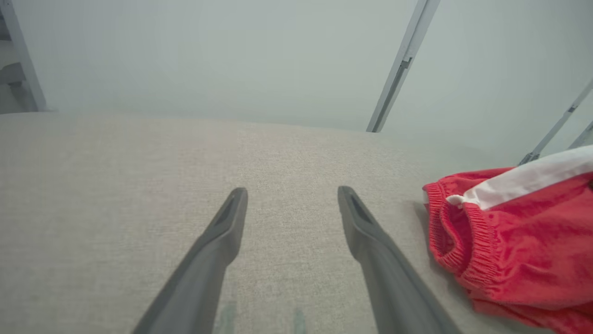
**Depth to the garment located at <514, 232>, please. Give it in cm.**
The camera is 19.0 cm from the garment located at <514, 232>.

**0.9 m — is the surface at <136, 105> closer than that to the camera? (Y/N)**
Y

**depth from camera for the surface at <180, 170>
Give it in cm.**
It's roughly 25.0 cm from the lens.

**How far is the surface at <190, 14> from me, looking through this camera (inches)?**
Its depth is about 19.5 in.

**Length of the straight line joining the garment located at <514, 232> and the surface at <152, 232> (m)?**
That's roughly 0.306 m.

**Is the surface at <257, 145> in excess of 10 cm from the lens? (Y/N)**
Y

